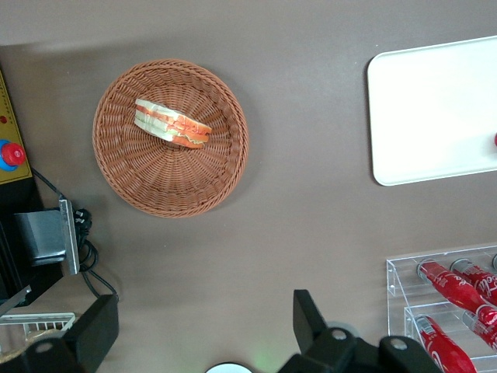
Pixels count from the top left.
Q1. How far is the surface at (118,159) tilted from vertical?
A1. 39°.

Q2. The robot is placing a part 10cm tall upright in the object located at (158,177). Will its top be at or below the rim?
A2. No.

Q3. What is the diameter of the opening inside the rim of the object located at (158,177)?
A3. 28cm.

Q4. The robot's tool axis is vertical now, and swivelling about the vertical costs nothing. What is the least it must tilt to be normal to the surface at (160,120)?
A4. 45°.

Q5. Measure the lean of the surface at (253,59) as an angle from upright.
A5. 90°.

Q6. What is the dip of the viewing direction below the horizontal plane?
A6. 78°.

